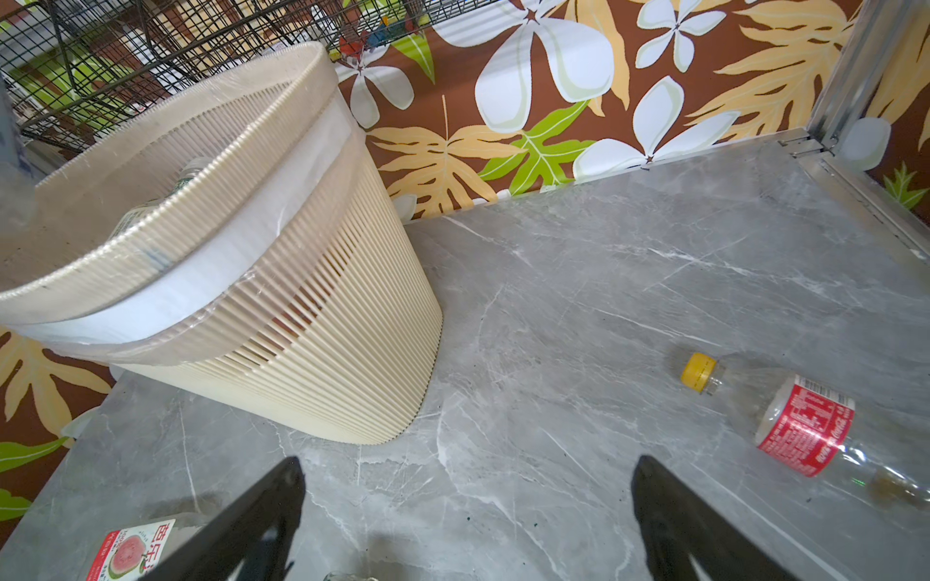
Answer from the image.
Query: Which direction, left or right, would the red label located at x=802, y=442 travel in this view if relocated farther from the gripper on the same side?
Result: Right
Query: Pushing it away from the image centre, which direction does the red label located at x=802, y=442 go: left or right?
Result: Right
